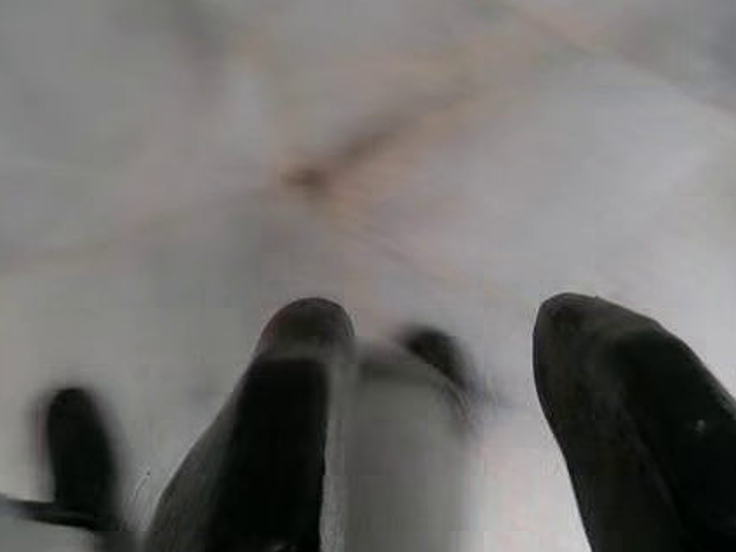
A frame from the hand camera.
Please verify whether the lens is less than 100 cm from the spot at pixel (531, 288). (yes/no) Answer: Yes
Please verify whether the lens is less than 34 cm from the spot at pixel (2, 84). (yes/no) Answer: No
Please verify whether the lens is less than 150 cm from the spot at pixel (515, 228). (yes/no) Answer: Yes
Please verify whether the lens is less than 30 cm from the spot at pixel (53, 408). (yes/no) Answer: No
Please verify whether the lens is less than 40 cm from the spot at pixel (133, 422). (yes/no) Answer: No
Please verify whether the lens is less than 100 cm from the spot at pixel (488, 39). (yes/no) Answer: Yes
